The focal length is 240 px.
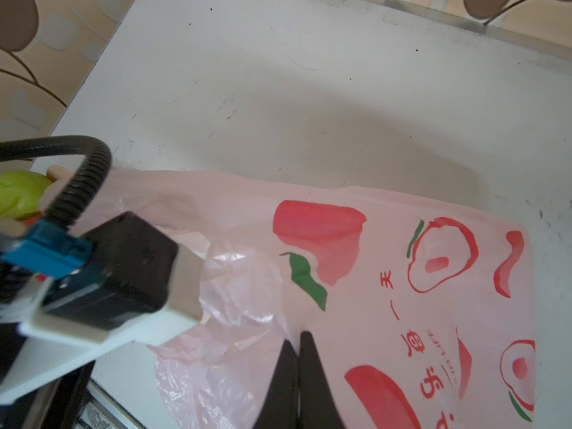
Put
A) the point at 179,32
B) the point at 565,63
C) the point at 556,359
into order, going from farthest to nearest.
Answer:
the point at 179,32 → the point at 565,63 → the point at 556,359

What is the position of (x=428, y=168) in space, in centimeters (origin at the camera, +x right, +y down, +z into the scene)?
(20.5, -6.1, 33.7)

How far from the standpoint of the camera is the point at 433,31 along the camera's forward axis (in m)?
0.373

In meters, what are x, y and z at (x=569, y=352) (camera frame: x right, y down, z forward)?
(0.334, 0.151, 0.272)

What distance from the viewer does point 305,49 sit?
0.406 meters

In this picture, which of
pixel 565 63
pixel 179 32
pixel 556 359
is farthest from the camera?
pixel 179 32

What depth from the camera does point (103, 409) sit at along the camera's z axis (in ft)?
1.172

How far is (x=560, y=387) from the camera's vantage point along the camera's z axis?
268 mm

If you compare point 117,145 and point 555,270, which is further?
point 117,145

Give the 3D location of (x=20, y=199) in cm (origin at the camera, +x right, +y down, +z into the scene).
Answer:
(-36.8, -2.0, 34.5)

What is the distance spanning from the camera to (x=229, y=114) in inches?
16.09

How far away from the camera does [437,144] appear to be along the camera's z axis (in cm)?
34.1

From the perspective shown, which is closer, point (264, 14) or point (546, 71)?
point (546, 71)

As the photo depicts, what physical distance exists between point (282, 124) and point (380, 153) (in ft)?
0.521

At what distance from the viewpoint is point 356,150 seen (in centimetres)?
36.0

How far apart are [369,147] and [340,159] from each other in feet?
0.152

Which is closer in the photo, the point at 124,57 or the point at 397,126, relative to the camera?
the point at 397,126

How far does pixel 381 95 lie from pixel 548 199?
10.13 inches

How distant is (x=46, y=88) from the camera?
0.521 meters

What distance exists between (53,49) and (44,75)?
0.178 feet

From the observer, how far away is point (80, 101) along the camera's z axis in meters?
0.469

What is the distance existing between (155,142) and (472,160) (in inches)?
19.69

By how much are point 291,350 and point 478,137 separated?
0.401m
